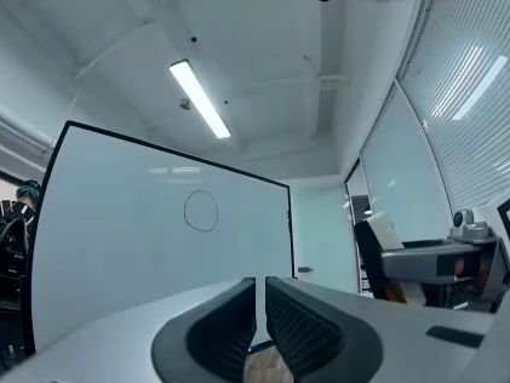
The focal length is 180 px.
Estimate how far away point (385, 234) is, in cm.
15.7
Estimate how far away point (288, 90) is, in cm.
231.3
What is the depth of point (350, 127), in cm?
210.9
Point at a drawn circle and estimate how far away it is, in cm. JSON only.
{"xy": [200, 211], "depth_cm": 74.5}
